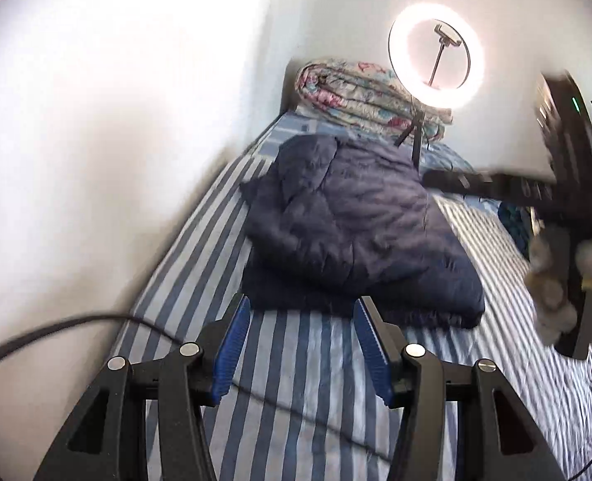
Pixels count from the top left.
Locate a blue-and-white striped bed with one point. (299, 389)
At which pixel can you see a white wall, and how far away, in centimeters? (112, 140), 16.1 cm
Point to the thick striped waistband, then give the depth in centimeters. I can't tell, because I don't see any thick striped waistband.
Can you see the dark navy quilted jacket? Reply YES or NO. YES
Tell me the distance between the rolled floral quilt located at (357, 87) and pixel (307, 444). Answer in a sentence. From the rolled floral quilt located at (357, 87) to pixel (307, 444) it is 112.8 cm.
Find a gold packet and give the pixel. I can't answer that: there isn't a gold packet in the photo.
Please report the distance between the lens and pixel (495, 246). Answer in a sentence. The depth of pixel (495, 246) is 43.4 cm.
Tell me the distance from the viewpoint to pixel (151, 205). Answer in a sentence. Relative to the camera, pixel (151, 205) sits at a depth of 25.7 cm.
